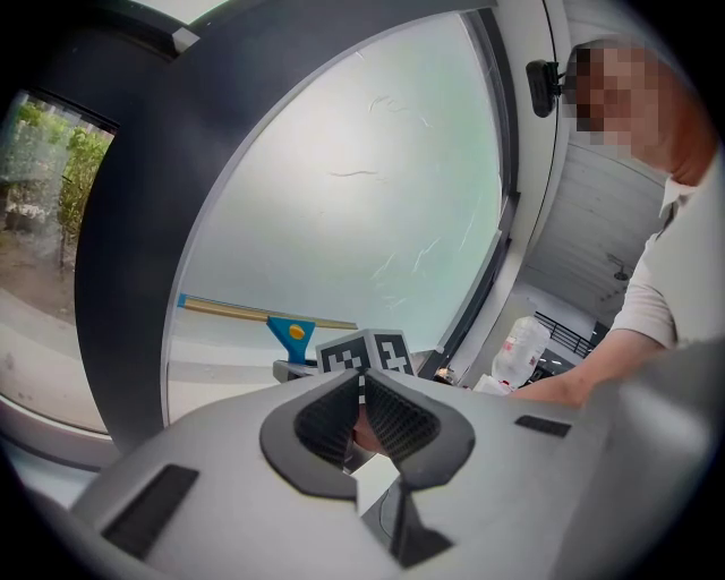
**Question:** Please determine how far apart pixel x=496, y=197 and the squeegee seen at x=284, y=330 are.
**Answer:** Roughly 147.0 cm.

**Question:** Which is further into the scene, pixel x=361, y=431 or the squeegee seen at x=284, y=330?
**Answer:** The squeegee seen at x=284, y=330.

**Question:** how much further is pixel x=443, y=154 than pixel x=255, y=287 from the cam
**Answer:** Roughly 14.9 cm.

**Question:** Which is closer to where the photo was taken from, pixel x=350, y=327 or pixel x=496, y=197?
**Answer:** Pixel x=350, y=327.

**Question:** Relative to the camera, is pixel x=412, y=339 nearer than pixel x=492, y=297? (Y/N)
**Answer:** Y.

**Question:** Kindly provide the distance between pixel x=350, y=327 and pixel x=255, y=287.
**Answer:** Roughly 25.2 cm.

